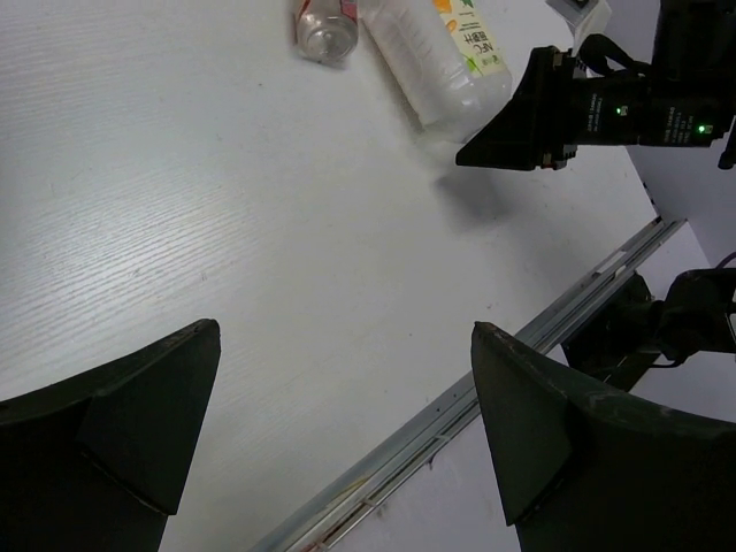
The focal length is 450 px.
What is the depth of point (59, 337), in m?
0.307
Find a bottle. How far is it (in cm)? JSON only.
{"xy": [326, 22], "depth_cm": 40.9}
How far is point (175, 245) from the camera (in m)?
0.354
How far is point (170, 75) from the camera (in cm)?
37.6
